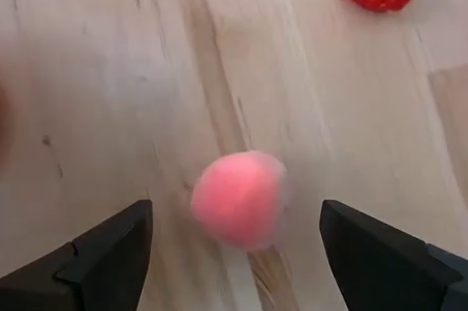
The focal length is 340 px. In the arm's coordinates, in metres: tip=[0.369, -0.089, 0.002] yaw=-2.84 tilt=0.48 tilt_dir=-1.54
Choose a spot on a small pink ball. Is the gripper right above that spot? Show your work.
Small pink ball: pixel (239, 200)
Where the gripper would land: (244, 217)
Error right in the picture ≈ -0.003 m
Error up in the picture ≈ 0.006 m
Picture right, in the arm's axes = (cos(yaw), sin(yaw)) = (cos(-2.84), sin(-2.84)) = (-0.955, -0.297)
Picture up, in the arm's axes = (-sin(yaw), cos(yaw)) = (0.297, -0.955)
Move = error right * picture right + error up * picture up = -0.003 * (-0.955, -0.297) + 0.006 * (0.297, -0.955) = (0.005, -0.005) m
New position = tip + move = (0.369, -0.089) + (0.005, -0.005) = (0.374, -0.094) m
Distance to move = sqrt(0.005^2 + (-0.005)^2) = 0.007 m
Lined up (within 0.02 m)? 0.007 < 0.02, so yes
